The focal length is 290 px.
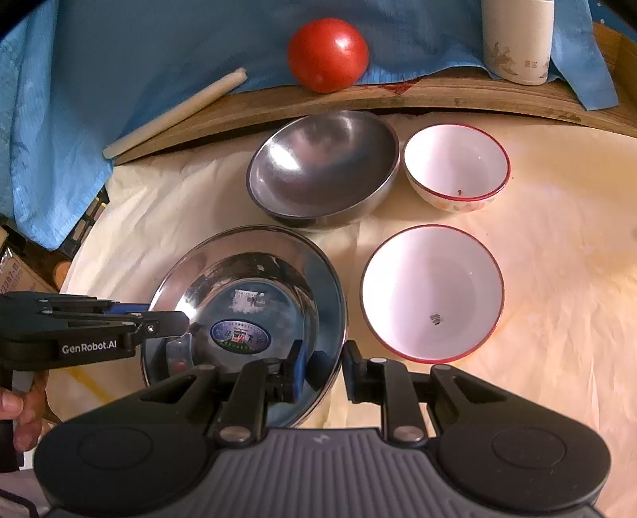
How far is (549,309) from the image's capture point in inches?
6.53

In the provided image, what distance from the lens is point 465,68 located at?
0.645 ft

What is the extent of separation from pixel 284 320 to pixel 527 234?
19.8 cm

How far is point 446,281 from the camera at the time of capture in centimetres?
19.1

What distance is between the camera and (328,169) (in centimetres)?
23.6

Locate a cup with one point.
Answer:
(518, 40)

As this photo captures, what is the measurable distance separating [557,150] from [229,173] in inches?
13.66

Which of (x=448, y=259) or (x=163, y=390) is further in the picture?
(x=448, y=259)

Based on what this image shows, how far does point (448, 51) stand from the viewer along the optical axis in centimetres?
19.4

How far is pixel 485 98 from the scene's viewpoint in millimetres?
181

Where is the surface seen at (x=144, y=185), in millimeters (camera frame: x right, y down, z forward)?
(-276, -144, 381)

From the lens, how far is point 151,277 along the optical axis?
29.3 centimetres

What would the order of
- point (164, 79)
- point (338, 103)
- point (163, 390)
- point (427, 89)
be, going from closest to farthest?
point (163, 390)
point (427, 89)
point (338, 103)
point (164, 79)

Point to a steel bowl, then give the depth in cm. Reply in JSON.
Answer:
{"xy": [325, 167], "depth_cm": 23.8}

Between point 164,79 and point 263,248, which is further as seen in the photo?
point 164,79

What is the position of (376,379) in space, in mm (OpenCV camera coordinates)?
(19, 35, 96)

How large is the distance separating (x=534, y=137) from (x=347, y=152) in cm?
17.2

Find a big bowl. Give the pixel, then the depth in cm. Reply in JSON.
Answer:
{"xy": [432, 293], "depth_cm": 19.4}

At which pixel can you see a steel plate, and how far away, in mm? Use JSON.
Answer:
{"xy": [255, 303], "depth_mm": 194}

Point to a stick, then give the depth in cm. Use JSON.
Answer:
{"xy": [175, 114], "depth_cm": 28.7}

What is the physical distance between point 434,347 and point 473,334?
0.026 m

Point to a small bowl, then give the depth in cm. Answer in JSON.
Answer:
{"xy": [457, 165], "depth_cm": 23.0}

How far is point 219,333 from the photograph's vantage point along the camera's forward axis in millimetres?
192
